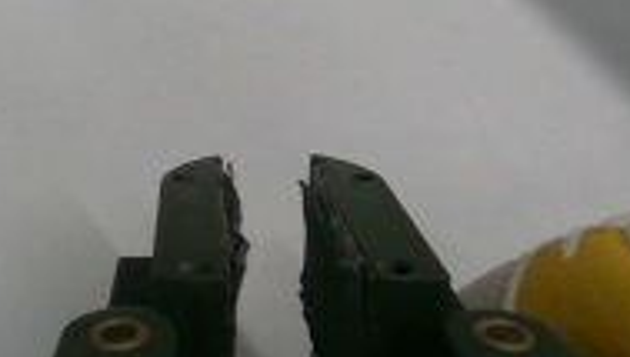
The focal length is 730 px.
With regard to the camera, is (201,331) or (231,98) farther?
(231,98)

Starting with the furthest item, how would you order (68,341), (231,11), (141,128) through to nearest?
(231,11) → (141,128) → (68,341)

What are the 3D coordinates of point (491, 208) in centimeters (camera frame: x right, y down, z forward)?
(3.6, 0.6, 16.0)

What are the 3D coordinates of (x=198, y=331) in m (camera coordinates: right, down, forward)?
(-0.012, 0.016, 0.075)

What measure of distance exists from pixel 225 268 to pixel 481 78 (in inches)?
4.50

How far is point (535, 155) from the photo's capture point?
0.560 ft

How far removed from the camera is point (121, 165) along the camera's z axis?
136 mm

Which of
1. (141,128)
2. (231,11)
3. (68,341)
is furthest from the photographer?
(231,11)

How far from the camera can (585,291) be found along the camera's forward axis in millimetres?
76

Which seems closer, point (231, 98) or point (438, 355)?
point (438, 355)

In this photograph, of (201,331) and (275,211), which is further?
(275,211)

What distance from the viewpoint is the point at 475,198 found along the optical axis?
16.0 centimetres

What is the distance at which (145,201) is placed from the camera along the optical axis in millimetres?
134

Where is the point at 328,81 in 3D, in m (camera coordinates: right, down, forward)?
(0.002, -0.021, 0.162)

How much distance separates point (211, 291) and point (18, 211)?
2.56 inches

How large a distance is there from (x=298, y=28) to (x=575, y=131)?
68 mm

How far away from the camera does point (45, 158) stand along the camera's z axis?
0.429 ft

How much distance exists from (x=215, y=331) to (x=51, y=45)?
91 mm

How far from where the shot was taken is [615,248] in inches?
3.02

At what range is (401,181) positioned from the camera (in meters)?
0.15

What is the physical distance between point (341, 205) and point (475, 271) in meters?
0.07

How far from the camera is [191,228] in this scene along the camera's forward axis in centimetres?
8.3
